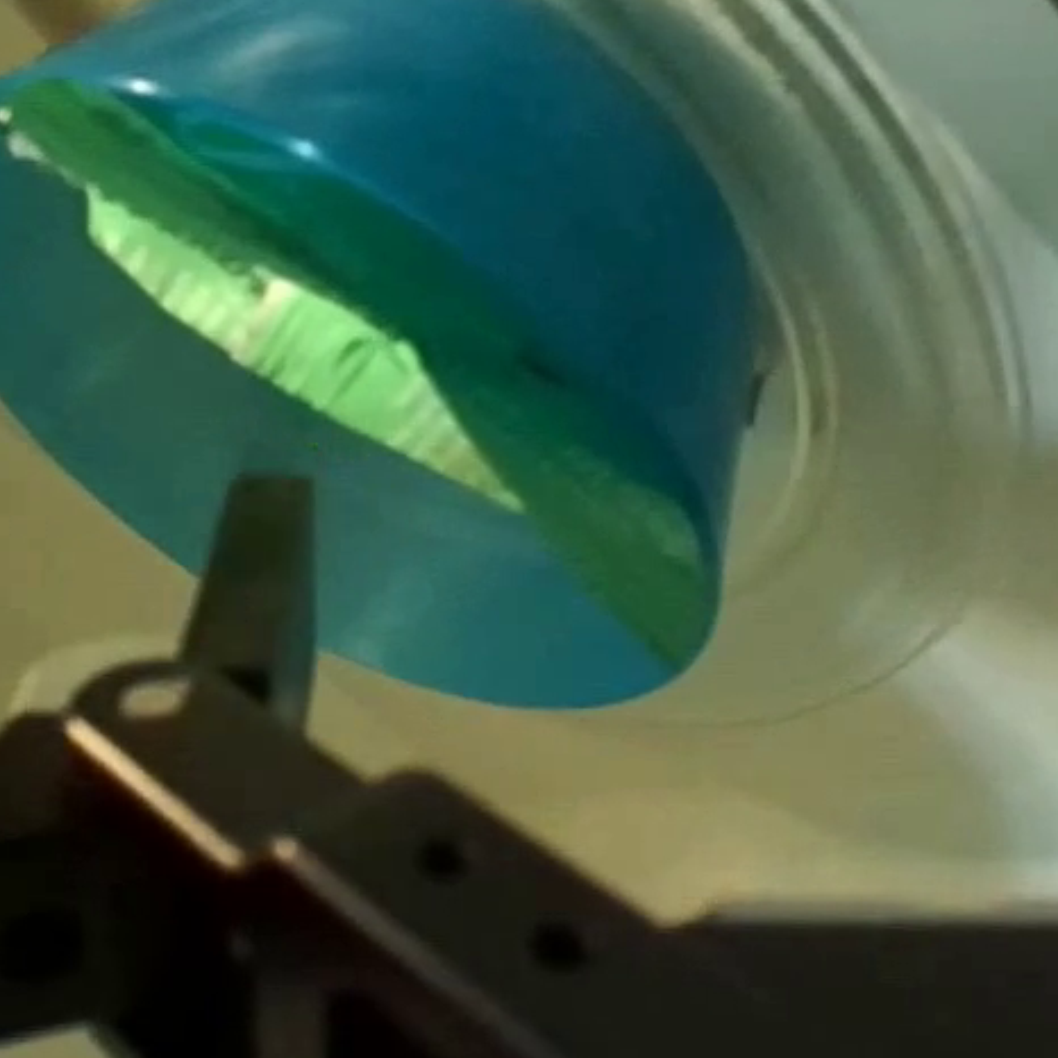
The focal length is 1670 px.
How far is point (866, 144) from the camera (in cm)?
21.2
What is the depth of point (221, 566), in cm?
13.7
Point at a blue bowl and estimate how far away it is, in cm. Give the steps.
Pixel: (448, 114)
Edge pixels: (6, 75), (729, 494)
Apparent size = sqrt((729 - 6)**2 + (494 - 75)**2) = 836 px
Real size ~ 9.6 cm
Distance from the camera = focal length * real size / apparent size = 1670 * 9.6 / 836 = 19.2 cm
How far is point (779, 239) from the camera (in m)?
0.232
